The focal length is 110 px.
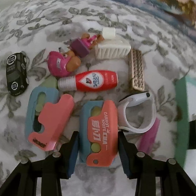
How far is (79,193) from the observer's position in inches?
3.95

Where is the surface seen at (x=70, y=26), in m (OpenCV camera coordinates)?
(-0.052, -0.141, 0.175)

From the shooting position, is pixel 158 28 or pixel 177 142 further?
pixel 158 28

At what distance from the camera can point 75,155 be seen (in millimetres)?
89

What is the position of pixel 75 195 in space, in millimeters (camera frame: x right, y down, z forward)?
(-29, 125, 98)

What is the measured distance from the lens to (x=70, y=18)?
19.7cm

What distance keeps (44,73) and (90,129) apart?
0.351 feet

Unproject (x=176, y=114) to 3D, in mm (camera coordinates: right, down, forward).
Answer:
(137, 26, 156)

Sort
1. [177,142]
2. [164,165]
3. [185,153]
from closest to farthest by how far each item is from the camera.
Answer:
[164,165] → [185,153] → [177,142]

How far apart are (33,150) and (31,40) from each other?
0.19m

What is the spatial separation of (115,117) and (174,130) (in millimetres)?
123

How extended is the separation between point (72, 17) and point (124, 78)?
193 millimetres

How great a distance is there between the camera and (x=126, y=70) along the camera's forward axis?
16.6 cm

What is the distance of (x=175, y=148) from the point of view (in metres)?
0.14

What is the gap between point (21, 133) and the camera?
4.53 inches

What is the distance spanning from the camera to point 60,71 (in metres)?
0.12

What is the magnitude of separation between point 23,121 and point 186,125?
0.24 metres

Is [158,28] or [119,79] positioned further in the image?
[158,28]

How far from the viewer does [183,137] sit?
4.92 inches

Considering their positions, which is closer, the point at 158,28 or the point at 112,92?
the point at 112,92

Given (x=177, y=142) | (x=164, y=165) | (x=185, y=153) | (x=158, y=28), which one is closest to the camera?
(x=164, y=165)

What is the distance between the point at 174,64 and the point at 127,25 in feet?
0.46

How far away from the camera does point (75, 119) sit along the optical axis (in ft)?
0.43
